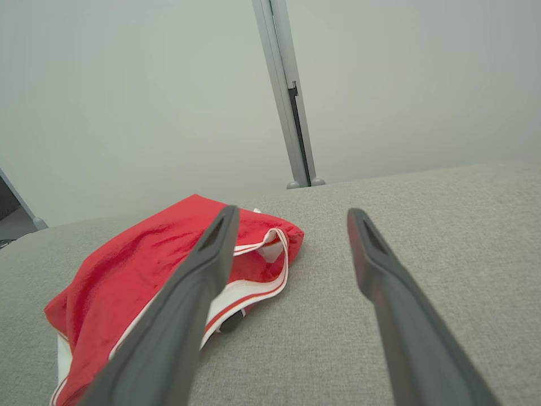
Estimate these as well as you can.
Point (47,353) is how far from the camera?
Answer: 11.1 in
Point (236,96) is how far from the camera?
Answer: 26.8 in
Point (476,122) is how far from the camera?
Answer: 23.3 in
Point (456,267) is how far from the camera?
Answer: 9.4 in
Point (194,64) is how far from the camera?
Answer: 26.1 in
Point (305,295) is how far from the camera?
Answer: 10.1 in
